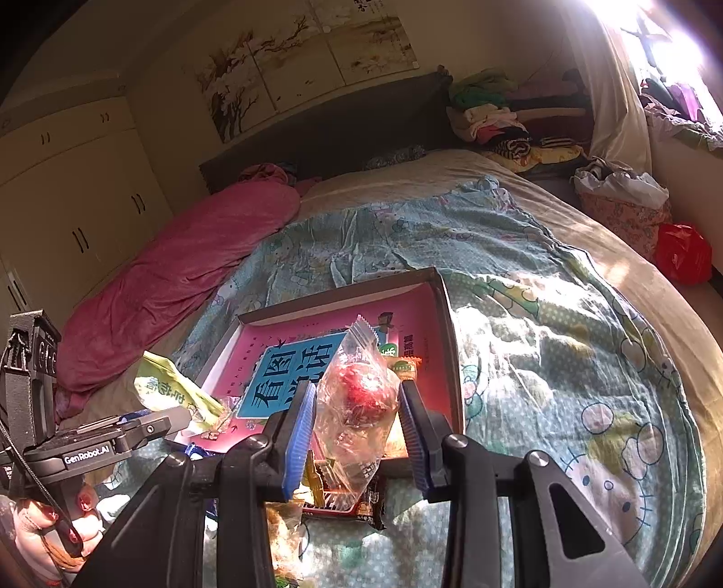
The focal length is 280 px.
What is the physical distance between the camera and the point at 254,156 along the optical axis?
2009 mm

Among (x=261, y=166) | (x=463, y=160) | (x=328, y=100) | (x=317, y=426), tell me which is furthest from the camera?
(x=328, y=100)

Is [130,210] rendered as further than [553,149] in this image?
Yes

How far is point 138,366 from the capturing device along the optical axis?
48.0 centimetres

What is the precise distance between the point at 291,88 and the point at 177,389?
2.42 m

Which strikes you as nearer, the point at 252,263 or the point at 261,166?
the point at 252,263

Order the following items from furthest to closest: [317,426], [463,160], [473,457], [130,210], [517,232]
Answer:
1. [130,210]
2. [463,160]
3. [517,232]
4. [317,426]
5. [473,457]

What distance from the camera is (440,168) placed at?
106.0 cm

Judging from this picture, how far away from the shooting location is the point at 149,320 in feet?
1.82

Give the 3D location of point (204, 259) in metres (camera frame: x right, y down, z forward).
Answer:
(-0.456, -0.108, 0.719)

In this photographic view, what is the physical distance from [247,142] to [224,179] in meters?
0.39

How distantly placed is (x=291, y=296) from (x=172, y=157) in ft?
9.11

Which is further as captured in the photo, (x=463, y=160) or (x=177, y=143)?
(x=177, y=143)

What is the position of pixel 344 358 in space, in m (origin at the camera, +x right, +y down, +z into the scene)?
(-0.007, 0.028, 0.121)

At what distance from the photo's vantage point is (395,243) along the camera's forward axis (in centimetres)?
52.9

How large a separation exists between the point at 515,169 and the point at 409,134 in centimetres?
83.2

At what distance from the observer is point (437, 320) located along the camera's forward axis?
278 mm

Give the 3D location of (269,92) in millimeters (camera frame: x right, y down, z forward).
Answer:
(-755, -1714, 1797)

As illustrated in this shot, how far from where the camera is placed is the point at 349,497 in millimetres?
154

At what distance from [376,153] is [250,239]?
134.9 centimetres

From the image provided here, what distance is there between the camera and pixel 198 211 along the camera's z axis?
809 mm

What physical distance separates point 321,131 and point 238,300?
70.71 inches

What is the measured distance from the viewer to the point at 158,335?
56.6 centimetres
